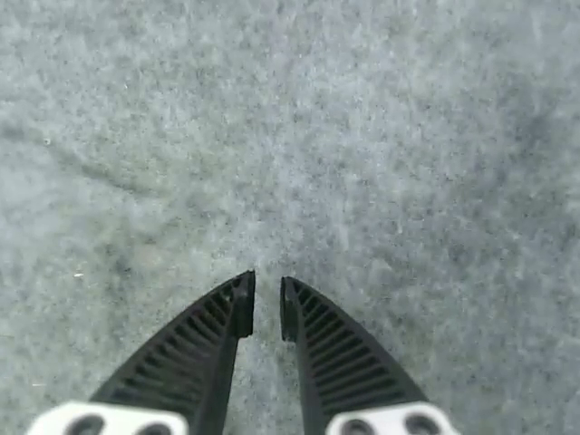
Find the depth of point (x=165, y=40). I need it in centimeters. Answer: 18 centimeters
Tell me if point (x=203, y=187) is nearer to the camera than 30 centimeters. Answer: Yes
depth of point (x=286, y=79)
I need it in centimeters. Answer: 17 centimeters
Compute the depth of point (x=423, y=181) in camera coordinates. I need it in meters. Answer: 0.17 meters
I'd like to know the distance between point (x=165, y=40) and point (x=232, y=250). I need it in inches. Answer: 4 inches
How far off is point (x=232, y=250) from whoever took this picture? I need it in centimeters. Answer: 16 centimeters
